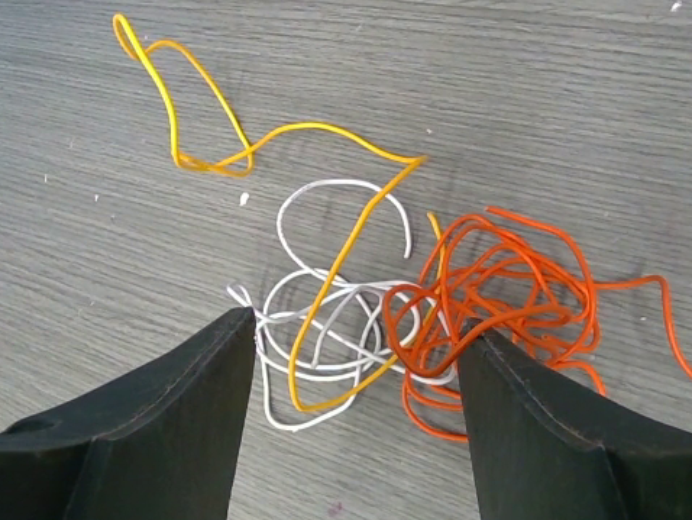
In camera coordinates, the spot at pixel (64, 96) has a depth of 282 millimetres.
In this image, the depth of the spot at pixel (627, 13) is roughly 189 millimetres.
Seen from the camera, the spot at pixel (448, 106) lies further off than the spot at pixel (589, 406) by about 124 millimetres.
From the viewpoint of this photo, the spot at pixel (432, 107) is 212 millimetres away.
